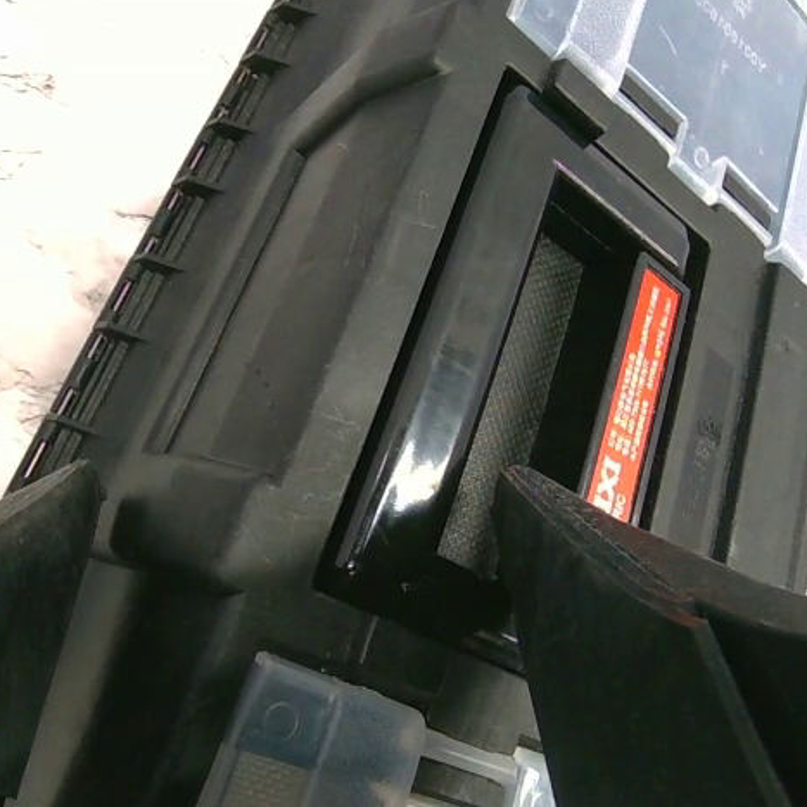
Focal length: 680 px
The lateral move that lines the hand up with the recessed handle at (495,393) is 5 cm to the right.
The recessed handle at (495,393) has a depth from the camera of 16 cm.
